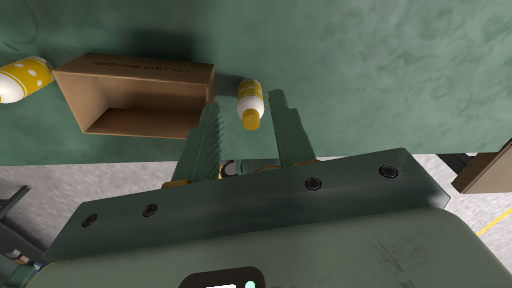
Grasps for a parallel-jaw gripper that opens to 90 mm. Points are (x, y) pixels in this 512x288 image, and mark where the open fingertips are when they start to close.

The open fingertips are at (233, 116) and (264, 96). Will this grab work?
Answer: Yes

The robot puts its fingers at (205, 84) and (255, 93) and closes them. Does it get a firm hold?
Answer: No

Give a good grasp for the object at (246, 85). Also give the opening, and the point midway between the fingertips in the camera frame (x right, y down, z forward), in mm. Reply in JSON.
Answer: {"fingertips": [[227, 107], [273, 111]], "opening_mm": 63, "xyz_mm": [-7, -47, 286]}

